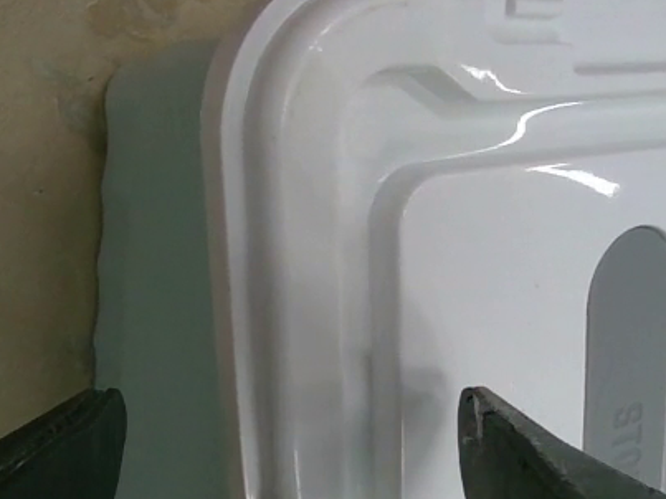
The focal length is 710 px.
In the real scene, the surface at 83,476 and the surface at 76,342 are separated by 17.0 centimetres, point to point.
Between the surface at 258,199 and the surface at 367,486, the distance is 6.3 centimetres.
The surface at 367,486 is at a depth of 14.1 centimetres.
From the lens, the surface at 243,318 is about 12.6 centimetres away.
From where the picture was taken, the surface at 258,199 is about 12.3 centimetres away.
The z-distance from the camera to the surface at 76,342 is 27.8 centimetres.
